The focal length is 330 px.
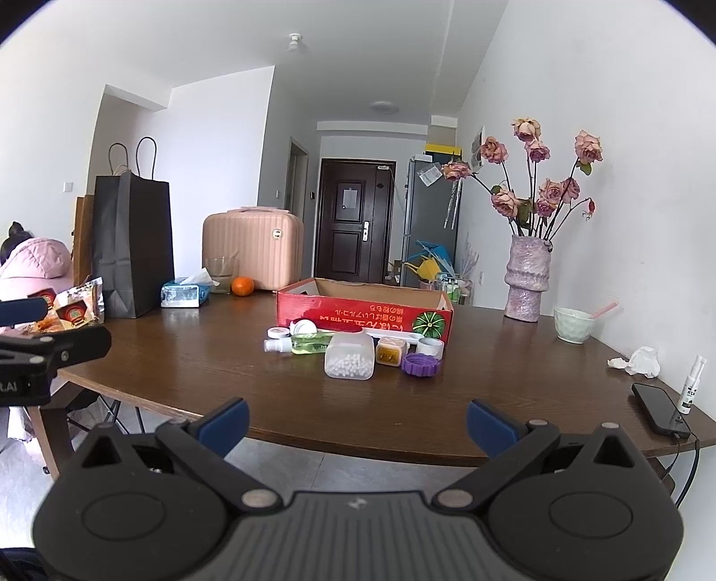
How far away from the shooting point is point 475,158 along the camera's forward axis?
7.728 feet

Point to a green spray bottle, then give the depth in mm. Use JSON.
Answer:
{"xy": [304, 344], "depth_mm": 502}

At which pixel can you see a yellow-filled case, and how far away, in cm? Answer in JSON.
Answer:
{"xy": [390, 352], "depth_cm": 48.3}

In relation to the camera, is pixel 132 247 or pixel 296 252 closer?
pixel 132 247

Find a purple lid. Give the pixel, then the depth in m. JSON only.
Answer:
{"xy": [419, 364], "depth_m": 0.454}

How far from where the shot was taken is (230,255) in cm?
91.9

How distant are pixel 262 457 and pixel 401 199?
14.683 feet

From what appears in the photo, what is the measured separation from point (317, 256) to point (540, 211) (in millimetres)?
4699

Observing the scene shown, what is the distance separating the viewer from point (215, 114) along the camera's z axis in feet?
8.998

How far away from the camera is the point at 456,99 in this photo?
9.563ft

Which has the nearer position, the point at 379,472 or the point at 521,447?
the point at 521,447

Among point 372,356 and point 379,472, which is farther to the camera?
point 379,472

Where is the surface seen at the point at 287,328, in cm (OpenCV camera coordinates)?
(-13.8, 1.0, 62.8)

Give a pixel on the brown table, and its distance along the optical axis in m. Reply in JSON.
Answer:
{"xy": [224, 362], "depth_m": 0.448}

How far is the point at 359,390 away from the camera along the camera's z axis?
0.402 metres

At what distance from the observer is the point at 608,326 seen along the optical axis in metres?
0.693

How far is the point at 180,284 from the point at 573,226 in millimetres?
1172

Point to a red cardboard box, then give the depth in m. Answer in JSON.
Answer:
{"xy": [365, 314], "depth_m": 0.592}

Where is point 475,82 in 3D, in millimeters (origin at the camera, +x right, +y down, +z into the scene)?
(1050, -2173, 2290)

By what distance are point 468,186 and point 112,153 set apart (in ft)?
13.580

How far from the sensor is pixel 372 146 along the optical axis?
184.51 inches

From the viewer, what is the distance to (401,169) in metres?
4.740
